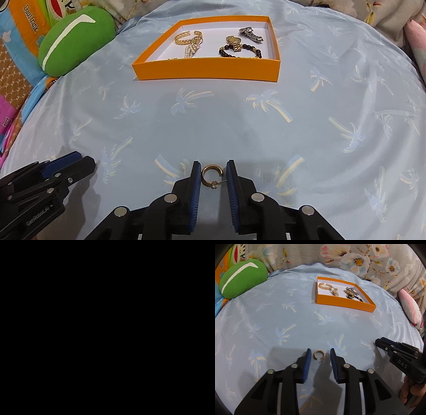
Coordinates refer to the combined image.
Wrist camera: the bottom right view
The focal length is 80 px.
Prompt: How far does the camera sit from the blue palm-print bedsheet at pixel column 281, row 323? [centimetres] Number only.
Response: 16.0

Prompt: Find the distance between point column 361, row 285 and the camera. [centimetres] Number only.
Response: 37.8

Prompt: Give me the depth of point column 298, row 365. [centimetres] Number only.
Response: 7.9

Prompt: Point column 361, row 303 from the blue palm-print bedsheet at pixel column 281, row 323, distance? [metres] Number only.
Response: 0.231

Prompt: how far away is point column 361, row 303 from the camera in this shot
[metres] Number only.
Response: 0.220

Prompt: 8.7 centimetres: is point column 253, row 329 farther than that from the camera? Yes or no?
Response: yes

